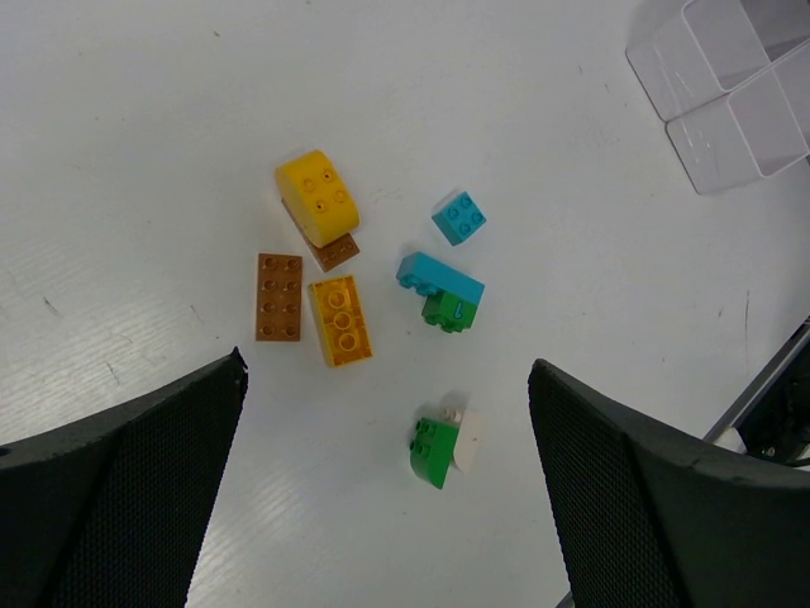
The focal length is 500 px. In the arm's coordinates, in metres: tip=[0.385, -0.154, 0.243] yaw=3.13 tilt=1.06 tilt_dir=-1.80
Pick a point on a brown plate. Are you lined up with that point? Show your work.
Brown plate: at (279, 295)
Spot straight below the gripper: (281, 369)
Offset right in the picture ≈ -0.006 m
Offset up in the picture ≈ 0.053 m
Picture right, in the arm's axes = (cos(yaw), sin(yaw)) = (cos(3.13), sin(3.13)) = (-1.000, 0.012)
Picture up, in the arm's axes = (-sin(yaw), cos(yaw)) = (-0.012, -1.000)
Move = offset right × picture right + offset up × picture up = -0.006 × (-1.000, 0.012) + 0.053 × (-0.012, -1.000) = (0.005, -0.053) m
New position = tip + move = (0.385, -0.154) + (0.005, -0.053) = (0.390, -0.207) m
Length of the move = √(0.005² + (-0.053)²) = 0.053 m
Lined up (within 0.02 m)? 0.053 ≥ 0.02, so no
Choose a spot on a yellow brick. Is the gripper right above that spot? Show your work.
Yellow brick: at (319, 196)
Spot straight below the gripper: (281, 369)
Offset right in the picture ≈ 0.013 m
Offset up in the picture ≈ 0.116 m
Picture right, in the arm's axes = (cos(yaw), sin(yaw)) = (cos(3.13), sin(3.13)) = (-1.000, 0.012)
Picture up, in the arm's axes = (-sin(yaw), cos(yaw)) = (-0.012, -1.000)
Move = offset right × picture right + offset up × picture up = 0.013 × (-1.000, 0.012) + 0.116 × (-0.012, -1.000) = (-0.014, -0.116) m
New position = tip + move = (0.385, -0.154) + (-0.014, -0.116) = (0.371, -0.270) m
Length of the move = √((-0.014)² + (-0.116)²) = 0.117 m
Lined up (within 0.02 m)? 0.117 ≥ 0.02, so no
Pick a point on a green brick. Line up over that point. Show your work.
Green brick: at (451, 312)
Spot straight below the gripper: (281, 369)
Offset right in the picture ≈ 0.123 m
Offset up in the picture ≈ 0.046 m
Picture right, in the arm's axes = (cos(yaw), sin(yaw)) = (cos(3.13), sin(3.13)) = (-1.000, 0.012)
Picture up, in the arm's axes = (-sin(yaw), cos(yaw)) = (-0.012, -1.000)
Move = offset right × picture right + offset up × picture up = 0.123 × (-1.000, 0.012) + 0.046 × (-0.012, -1.000) = (-0.124, -0.045) m
New position = tip + move = (0.385, -0.154) + (-0.124, -0.045) = (0.261, -0.199) m
Length of the move = √((-0.124)² + (-0.045)²) = 0.132 m
Lined up already (within 0.02 m)? 0.132 ≥ 0.02, so no
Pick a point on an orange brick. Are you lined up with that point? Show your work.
Orange brick: at (339, 319)
Spot straight below the gripper: (281, 369)
Offset right in the picture ≈ 0.040 m
Offset up in the picture ≈ 0.037 m
Picture right, in the arm's axes = (cos(yaw), sin(yaw)) = (cos(3.13), sin(3.13)) = (-1.000, 0.012)
Picture up, in the arm's axes = (-sin(yaw), cos(yaw)) = (-0.012, -1.000)
Move = offset right × picture right + offset up × picture up = 0.040 × (-1.000, 0.012) + 0.037 × (-0.012, -1.000) = (-0.040, -0.037) m
New position = tip + move = (0.385, -0.154) + (-0.040, -0.037) = (0.345, -0.191) m
Length of the move = √((-0.040)² + (-0.037)²) = 0.054 m
Lined up (within 0.02 m)? 0.054 ≥ 0.02, so no
